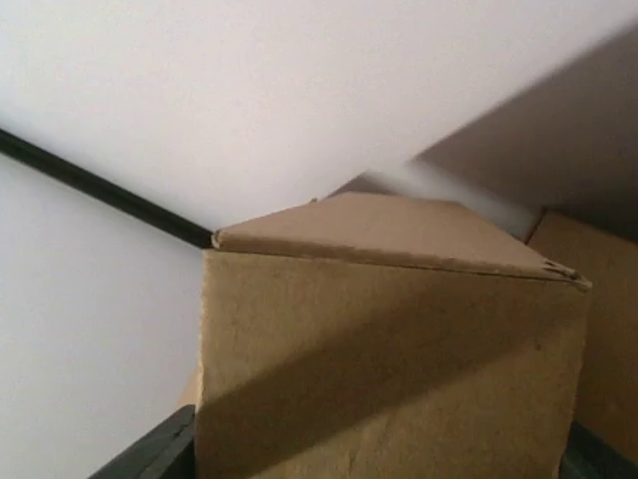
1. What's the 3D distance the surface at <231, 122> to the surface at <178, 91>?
Estimated: 1.2 inches.
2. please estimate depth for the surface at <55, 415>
It's roughly 30.9 inches from the lens.
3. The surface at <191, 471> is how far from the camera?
3.2 inches or so.
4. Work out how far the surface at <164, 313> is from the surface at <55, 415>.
~7.6 inches
